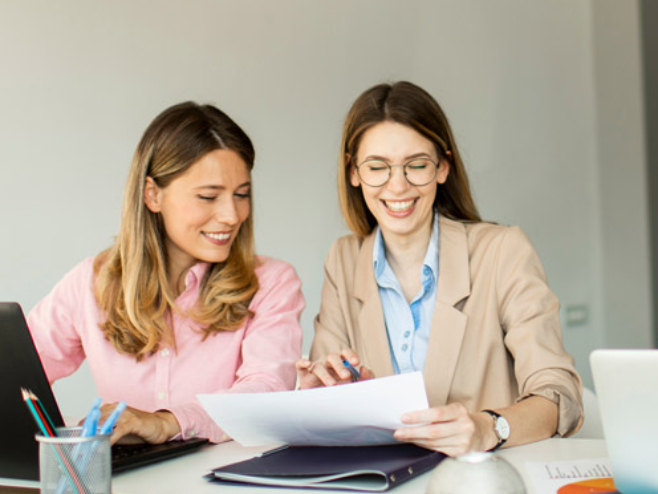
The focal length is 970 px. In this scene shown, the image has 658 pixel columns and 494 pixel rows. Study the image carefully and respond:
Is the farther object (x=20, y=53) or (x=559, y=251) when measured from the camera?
(x=559, y=251)

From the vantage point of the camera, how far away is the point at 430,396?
6.99 feet

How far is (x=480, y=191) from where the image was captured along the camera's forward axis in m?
4.67

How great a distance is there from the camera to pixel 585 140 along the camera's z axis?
5.33 m

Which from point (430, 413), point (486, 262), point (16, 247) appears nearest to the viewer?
point (430, 413)

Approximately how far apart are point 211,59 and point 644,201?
9.28 feet

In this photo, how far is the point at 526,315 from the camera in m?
2.03

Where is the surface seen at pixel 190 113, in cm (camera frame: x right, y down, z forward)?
(-31, -30, 222)

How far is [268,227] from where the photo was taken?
11.9 feet

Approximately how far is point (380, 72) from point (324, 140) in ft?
1.54

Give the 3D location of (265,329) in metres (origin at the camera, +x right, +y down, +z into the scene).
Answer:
(-0.14, 0.18, 2.15)

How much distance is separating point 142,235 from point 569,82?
142 inches

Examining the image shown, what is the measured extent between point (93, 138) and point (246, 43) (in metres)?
0.74

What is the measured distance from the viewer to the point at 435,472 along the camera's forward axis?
1079 millimetres

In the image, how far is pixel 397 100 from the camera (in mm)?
2136

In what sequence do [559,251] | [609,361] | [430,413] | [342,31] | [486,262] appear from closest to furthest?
[609,361] < [430,413] < [486,262] < [342,31] < [559,251]

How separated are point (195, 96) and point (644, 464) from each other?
8.07 feet

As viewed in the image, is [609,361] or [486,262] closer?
[609,361]

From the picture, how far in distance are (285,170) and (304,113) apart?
25cm

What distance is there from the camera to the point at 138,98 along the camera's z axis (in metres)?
3.22

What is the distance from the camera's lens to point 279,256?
3.66m

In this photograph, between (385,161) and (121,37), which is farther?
(121,37)

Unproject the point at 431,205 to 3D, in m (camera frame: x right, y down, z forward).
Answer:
(0.23, -0.10, 2.20)
